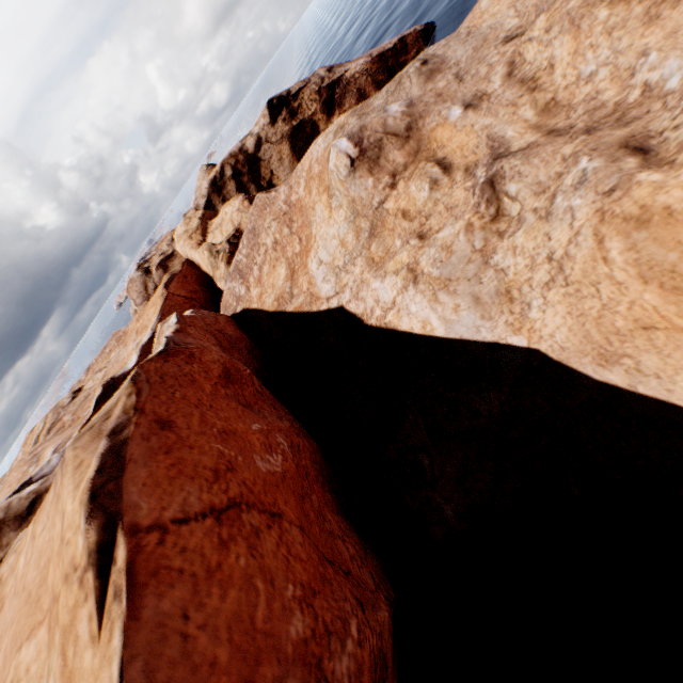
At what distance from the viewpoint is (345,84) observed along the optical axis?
41.3 metres

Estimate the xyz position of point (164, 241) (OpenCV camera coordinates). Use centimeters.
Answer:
(-3358, -1897, 6494)

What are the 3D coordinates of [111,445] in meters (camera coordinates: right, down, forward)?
(-4.31, 1.95, 6.40)

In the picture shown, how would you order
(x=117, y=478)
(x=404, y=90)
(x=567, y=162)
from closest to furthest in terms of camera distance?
(x=117, y=478) < (x=567, y=162) < (x=404, y=90)

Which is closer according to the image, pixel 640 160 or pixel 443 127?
pixel 640 160

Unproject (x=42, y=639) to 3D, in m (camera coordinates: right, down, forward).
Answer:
(-4.50, 4.48, 5.13)

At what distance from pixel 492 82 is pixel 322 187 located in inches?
367

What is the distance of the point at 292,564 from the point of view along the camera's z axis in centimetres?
629

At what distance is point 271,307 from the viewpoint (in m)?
21.9

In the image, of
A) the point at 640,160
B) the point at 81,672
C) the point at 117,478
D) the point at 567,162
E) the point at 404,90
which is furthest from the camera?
the point at 404,90

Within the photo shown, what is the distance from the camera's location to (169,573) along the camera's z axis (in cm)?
454

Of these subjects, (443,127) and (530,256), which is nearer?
(530,256)

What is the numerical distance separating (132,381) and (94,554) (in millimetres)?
4228

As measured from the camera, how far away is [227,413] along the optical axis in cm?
912

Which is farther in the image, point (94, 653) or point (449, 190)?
point (449, 190)

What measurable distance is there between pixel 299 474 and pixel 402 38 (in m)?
50.0

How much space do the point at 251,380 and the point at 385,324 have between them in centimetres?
611

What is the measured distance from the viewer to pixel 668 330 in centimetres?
757

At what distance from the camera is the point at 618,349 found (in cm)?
830

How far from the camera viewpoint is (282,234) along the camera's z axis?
71.2ft

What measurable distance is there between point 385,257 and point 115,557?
46.8 ft

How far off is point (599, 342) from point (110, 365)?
42292 mm

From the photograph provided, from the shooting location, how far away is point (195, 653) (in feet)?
12.9
